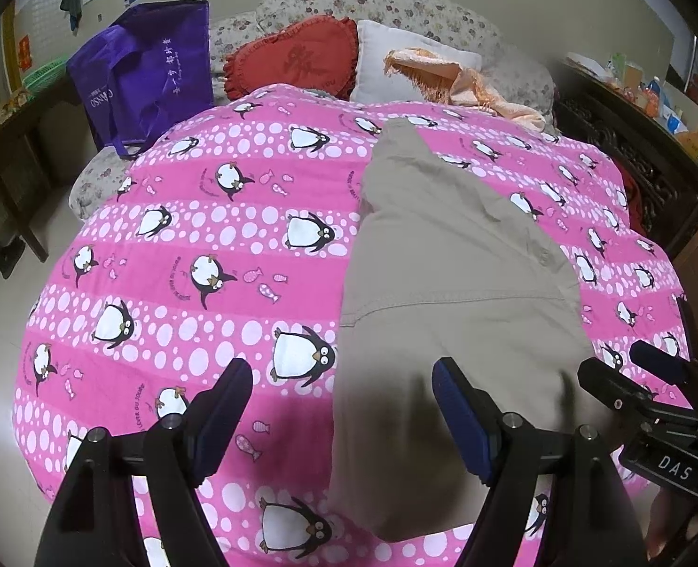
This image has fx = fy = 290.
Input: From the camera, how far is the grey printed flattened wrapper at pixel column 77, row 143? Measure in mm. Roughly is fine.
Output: I don't see any grey printed flattened wrapper in this image.
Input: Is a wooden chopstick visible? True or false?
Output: false
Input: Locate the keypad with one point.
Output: This photo doesn't show any keypad.
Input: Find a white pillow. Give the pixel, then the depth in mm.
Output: column 380, row 62, 617 millimeters
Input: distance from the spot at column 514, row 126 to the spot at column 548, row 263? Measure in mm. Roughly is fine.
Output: Approximately 423 millimeters.
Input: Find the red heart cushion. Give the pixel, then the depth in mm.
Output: column 295, row 58, 619 millimeters
